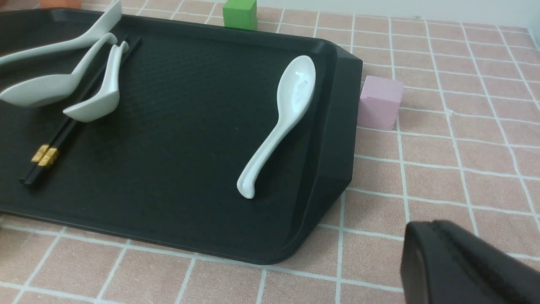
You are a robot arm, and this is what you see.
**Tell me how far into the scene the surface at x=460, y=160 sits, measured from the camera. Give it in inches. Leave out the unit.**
13.6

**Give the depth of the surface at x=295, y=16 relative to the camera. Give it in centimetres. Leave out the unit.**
53.8

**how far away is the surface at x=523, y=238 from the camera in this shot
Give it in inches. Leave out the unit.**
11.3

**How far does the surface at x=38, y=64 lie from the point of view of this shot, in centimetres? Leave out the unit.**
42.3

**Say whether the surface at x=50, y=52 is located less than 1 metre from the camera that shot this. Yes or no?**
yes

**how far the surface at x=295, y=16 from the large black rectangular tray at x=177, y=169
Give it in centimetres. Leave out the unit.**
32.0

